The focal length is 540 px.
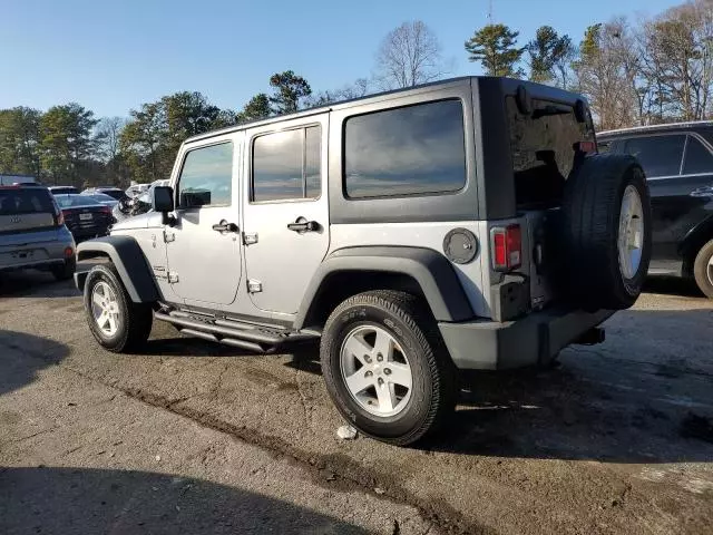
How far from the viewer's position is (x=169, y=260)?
4.75 meters

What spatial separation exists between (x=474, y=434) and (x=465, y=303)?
941mm

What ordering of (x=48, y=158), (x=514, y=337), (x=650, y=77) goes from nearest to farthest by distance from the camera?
(x=514, y=337) → (x=650, y=77) → (x=48, y=158)

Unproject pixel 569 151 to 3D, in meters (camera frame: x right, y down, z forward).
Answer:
(1.45, -0.79, 3.64)

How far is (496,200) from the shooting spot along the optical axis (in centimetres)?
278

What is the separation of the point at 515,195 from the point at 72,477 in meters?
2.92

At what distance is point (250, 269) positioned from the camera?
4023 millimetres

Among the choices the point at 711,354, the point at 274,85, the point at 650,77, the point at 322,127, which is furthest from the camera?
the point at 274,85

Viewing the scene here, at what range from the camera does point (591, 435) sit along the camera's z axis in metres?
3.20

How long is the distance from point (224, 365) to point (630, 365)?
341 cm

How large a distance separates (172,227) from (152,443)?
197cm

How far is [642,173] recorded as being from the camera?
3.34 meters

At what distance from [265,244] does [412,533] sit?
7.21ft

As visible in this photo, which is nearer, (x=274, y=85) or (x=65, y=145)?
(x=274, y=85)

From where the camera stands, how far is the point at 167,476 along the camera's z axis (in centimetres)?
299

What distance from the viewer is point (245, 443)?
10.9 ft

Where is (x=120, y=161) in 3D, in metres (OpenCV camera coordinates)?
(-31.61, -14.27, 71.94)

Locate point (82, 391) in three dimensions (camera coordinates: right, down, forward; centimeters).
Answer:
(-220, 100, 432)

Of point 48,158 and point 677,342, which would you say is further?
point 48,158

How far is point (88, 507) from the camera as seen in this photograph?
273cm

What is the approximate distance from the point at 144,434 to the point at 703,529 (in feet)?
10.2

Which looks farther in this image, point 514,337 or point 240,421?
point 240,421

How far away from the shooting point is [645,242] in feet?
11.6
